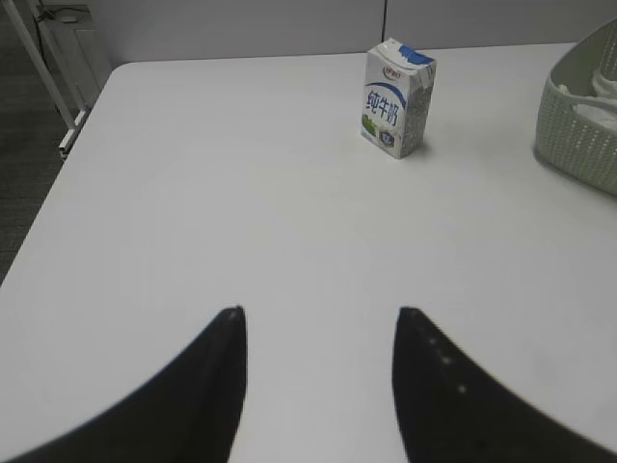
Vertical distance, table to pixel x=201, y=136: 0.0 inches
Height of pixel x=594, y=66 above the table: 1.9 inches
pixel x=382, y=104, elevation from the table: 2.1 inches
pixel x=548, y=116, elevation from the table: 2.3 inches
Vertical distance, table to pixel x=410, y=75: 3.9 inches
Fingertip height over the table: 9.4 inches
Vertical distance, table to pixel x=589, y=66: 2.1 inches
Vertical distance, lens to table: 13.8 inches
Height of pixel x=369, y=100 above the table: 2.0 inches
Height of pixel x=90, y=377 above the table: 0.0 inches
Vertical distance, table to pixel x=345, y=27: 1.5 inches
